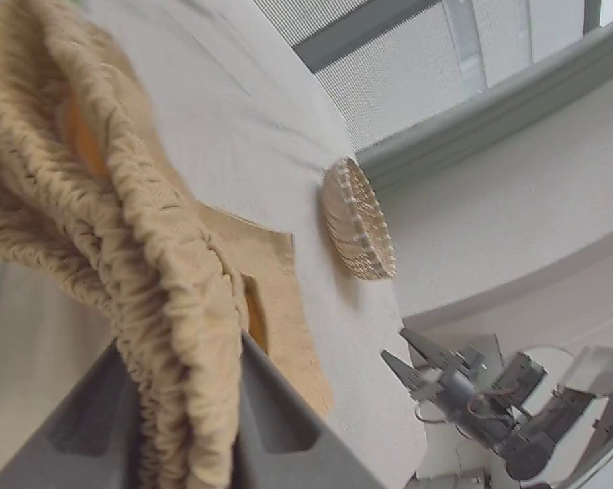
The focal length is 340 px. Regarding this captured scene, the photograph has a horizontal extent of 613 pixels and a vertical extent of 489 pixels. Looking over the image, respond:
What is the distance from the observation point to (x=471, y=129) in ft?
6.059

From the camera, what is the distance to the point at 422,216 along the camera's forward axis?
2134 millimetres

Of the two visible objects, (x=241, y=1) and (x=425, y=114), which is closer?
(x=241, y=1)

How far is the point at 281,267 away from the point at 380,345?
505mm

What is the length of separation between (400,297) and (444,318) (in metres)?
0.439

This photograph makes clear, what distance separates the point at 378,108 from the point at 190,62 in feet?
4.826

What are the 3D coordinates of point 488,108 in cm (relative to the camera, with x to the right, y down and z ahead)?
(100.9, -63.8, 174.0)

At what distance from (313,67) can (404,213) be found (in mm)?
1123

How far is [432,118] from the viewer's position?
1802 mm

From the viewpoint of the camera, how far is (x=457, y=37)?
141.5 centimetres

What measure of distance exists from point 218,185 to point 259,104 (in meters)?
0.280

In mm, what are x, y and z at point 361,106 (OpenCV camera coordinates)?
(303, -660, 1669)

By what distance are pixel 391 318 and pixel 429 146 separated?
1173 mm

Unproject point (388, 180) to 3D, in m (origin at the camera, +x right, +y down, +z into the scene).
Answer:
(0.494, -0.356, 2.085)

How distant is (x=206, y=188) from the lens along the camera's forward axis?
36.3cm

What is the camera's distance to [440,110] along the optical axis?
1841 millimetres

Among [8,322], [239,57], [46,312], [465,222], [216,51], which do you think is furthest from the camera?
[465,222]

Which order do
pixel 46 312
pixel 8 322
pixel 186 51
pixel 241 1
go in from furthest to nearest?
pixel 241 1
pixel 186 51
pixel 46 312
pixel 8 322

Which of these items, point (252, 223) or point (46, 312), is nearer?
point (46, 312)

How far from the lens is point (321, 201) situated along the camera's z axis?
744mm

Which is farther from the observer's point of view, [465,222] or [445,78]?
[465,222]

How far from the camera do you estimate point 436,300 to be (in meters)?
2.056

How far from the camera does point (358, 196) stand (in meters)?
0.871
